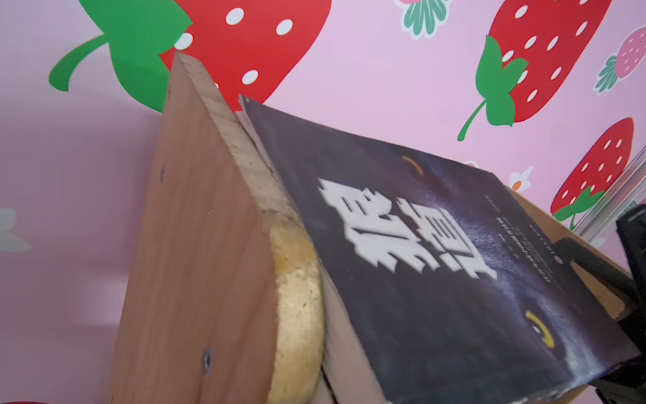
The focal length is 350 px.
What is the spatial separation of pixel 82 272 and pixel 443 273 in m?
0.352

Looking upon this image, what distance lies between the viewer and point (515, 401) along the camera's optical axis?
0.106m

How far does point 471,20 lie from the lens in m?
0.387

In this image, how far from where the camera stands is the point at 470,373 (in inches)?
4.16

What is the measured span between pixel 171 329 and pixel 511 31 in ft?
1.444

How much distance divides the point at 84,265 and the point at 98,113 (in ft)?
0.478

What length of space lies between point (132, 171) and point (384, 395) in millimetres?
306

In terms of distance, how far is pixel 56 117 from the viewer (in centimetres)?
27.7

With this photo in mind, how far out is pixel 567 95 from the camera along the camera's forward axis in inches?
19.96

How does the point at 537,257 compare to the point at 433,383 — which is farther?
the point at 537,257

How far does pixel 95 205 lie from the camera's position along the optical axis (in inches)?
12.51

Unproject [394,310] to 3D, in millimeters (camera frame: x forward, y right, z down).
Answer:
(112, 23, 34)

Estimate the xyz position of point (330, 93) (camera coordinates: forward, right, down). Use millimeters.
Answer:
(363, 7, -97)

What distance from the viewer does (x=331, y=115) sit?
0.376 meters

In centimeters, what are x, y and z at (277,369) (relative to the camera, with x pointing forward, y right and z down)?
(9.3, -1.3, 4.4)

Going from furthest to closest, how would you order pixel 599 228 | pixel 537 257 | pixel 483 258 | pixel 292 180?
pixel 599 228 > pixel 537 257 > pixel 483 258 > pixel 292 180

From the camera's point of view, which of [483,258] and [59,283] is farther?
[59,283]

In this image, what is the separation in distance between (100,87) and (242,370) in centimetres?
26.1

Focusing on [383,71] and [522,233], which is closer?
[522,233]

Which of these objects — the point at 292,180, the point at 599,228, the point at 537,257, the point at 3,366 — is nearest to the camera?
the point at 292,180

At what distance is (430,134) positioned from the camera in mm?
444

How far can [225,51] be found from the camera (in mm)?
306

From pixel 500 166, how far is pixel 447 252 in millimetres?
427
